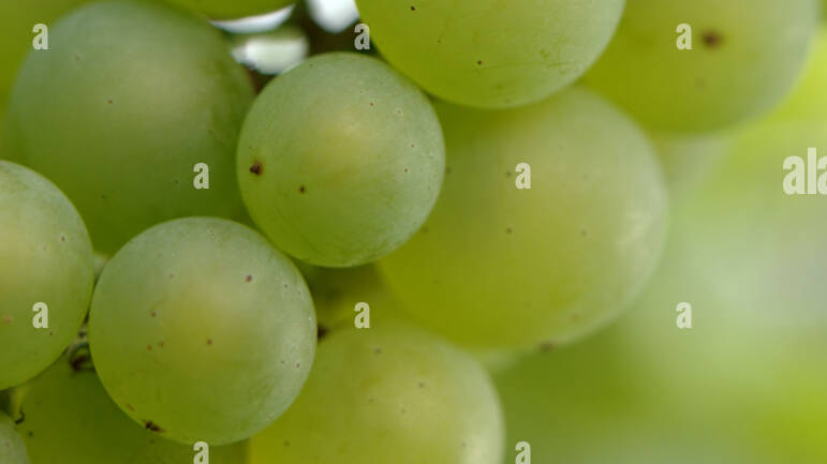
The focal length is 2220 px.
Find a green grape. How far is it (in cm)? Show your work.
Location: (534, 223)
Opposite edges: (424, 324), (638, 131)
Apparent size = sqrt((638 - 424)^2 + (324 - 131)^2) = 288 px
True size ≈ 1.4 cm
Distance from the camera = focal length * true size / apparent size = 2220 * 1.4 / 288 = 10.8 cm
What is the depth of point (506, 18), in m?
0.100
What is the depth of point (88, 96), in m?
0.103
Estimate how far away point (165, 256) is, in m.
0.095
